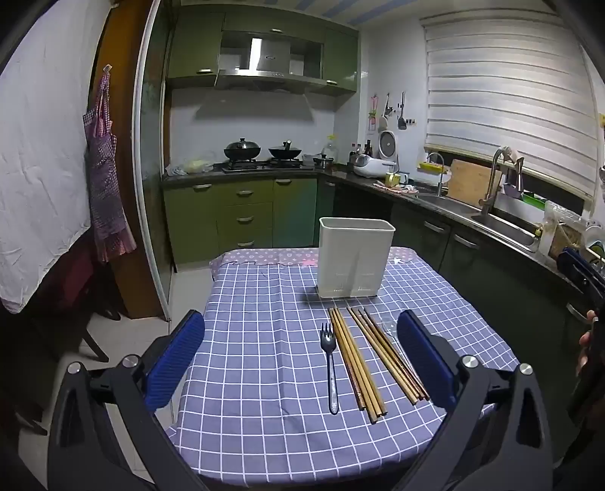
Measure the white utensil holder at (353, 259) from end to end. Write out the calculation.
Actual span ≈ 16.9 cm
Edge pixels: (353, 297), (357, 218)
Span in pixels = √((357 − 353)² + (297 − 218)²) = 79 px
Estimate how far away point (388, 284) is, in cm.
53.3
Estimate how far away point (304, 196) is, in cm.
197.9
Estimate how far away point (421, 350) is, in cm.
7.9
